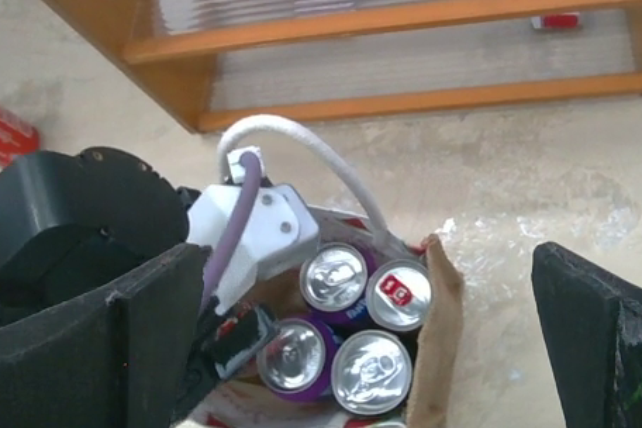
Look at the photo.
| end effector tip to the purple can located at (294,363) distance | 11 in |
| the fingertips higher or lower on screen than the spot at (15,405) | higher |
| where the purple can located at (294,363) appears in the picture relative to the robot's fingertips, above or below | below |
